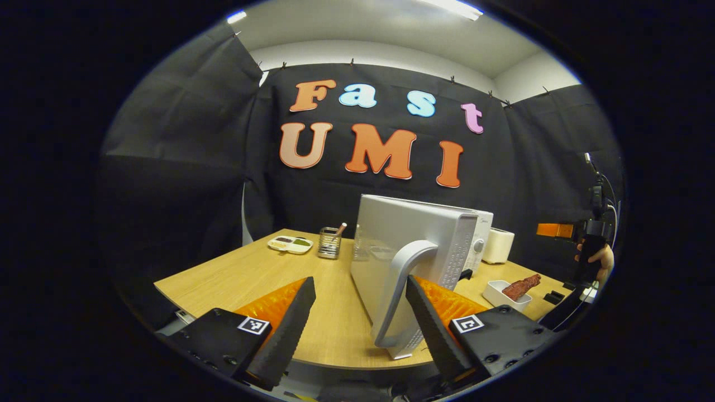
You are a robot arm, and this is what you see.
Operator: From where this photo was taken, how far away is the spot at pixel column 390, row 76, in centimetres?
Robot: 94.3 centimetres
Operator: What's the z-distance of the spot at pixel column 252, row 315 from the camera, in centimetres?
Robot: 7.2 centimetres
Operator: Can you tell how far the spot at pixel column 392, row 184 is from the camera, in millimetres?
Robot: 958 millimetres
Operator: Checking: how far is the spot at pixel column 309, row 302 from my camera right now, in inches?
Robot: 4.9 inches
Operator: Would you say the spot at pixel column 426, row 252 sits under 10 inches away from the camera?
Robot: Yes
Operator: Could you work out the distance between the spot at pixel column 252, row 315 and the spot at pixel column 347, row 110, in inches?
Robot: 44.6 inches
